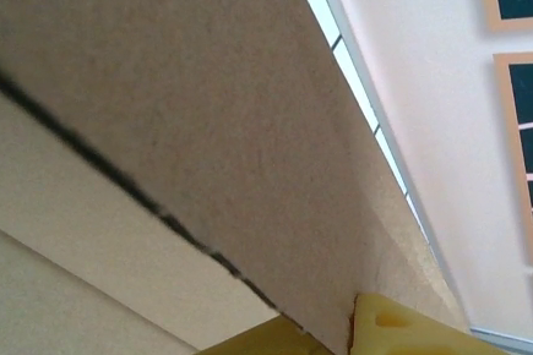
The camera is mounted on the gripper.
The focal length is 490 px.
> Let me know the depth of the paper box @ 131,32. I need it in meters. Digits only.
0.049
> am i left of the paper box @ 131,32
No.
